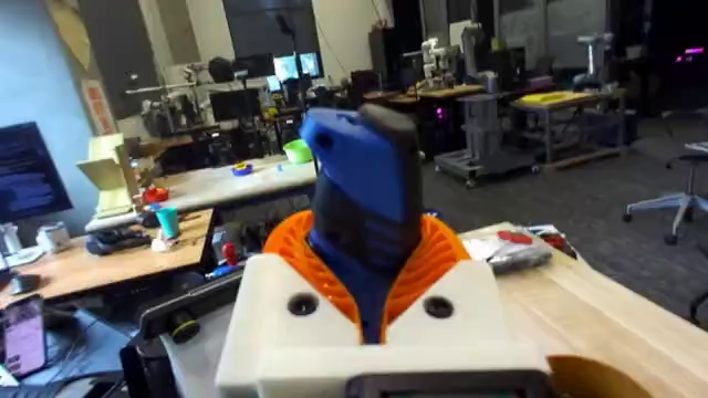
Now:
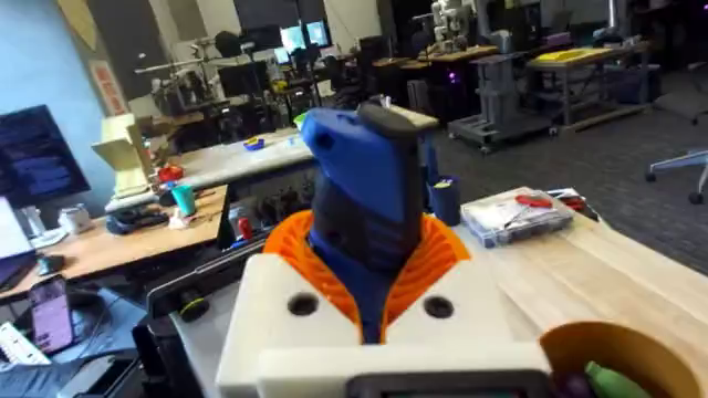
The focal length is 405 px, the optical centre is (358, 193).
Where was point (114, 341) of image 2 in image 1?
[89, 365]
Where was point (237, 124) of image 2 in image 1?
[226, 148]
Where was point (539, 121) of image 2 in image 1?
[522, 158]
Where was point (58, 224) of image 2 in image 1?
[35, 243]
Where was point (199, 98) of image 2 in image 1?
[189, 122]
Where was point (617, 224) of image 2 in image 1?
[596, 263]
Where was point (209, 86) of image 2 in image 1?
[200, 110]
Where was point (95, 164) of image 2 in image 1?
[79, 182]
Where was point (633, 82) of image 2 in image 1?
[611, 126]
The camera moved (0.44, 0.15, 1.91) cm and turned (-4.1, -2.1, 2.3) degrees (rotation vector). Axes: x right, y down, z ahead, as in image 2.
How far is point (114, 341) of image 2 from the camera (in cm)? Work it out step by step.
In image 1: (89, 365)
Lens distortion: small
With the camera's turn undone = (89, 365) rotated by (4.1, 2.1, -2.3) degrees = (123, 338)
Disparity in x = 123 - 114 = 9 px, too small to triangulate
Depth by eye: about 73.0 cm
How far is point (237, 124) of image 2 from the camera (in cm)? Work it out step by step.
In image 1: (226, 148)
Lens distortion: small
With the camera's turn undone = (226, 148) rotated by (4.1, 2.1, -2.3) degrees = (239, 124)
Disparity in x = 239 - 237 = 2 px, too small to triangulate
Depth by eye: about 298.5 cm
